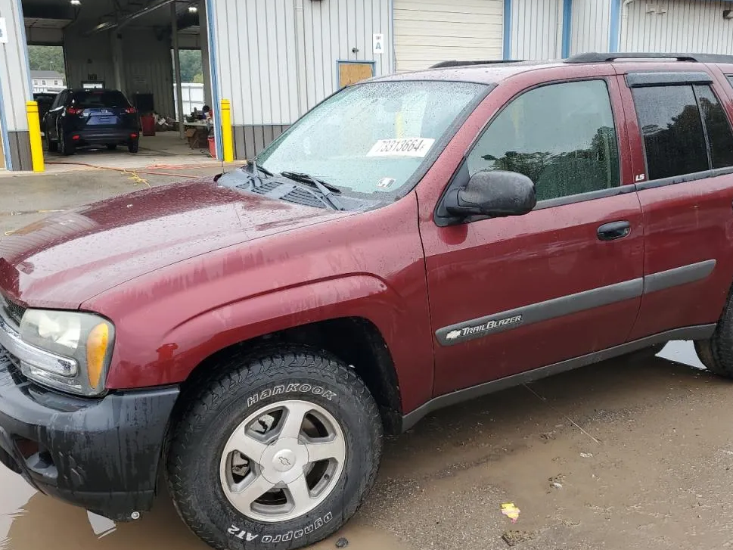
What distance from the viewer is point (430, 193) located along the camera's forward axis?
3.10m

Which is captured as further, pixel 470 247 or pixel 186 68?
pixel 186 68

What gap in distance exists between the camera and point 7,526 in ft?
10.5

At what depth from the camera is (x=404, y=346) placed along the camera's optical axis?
9.96 ft

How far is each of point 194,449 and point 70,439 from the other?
0.40 meters

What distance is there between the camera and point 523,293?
3.31 m

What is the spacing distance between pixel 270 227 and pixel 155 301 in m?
0.56

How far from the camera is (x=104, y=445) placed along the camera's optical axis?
2.52m

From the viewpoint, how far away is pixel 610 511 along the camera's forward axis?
125 inches

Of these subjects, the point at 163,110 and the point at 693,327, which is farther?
the point at 163,110

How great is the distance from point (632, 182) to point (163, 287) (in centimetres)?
231

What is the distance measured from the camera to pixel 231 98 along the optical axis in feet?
54.2

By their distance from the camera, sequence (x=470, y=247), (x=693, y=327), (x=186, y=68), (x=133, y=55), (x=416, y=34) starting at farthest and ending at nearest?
(x=186, y=68)
(x=133, y=55)
(x=416, y=34)
(x=693, y=327)
(x=470, y=247)

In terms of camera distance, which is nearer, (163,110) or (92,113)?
(92,113)

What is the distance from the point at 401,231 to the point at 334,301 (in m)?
0.42

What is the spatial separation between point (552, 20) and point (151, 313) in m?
19.5

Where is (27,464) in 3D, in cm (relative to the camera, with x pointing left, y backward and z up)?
(114, -264, -64)

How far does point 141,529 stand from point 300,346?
1.05 meters

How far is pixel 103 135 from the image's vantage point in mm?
18912

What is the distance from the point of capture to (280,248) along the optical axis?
2775 mm

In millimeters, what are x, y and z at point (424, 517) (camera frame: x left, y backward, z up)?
(-246, -3179, -1020)

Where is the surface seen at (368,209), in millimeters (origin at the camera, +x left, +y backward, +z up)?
(-10, -3029, 258)

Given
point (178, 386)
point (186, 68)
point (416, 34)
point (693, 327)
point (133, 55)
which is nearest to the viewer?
point (178, 386)
